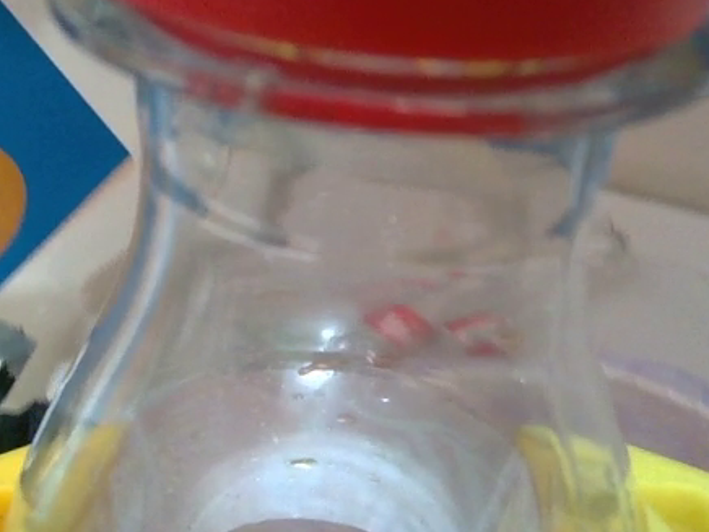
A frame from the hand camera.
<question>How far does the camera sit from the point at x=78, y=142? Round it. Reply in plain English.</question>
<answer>Depth: 0.73 meters.</answer>
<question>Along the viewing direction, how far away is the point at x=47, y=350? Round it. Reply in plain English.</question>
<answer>Roughly 0.79 meters.</answer>
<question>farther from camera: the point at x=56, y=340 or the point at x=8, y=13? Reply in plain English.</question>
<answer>It's the point at x=56, y=340.</answer>
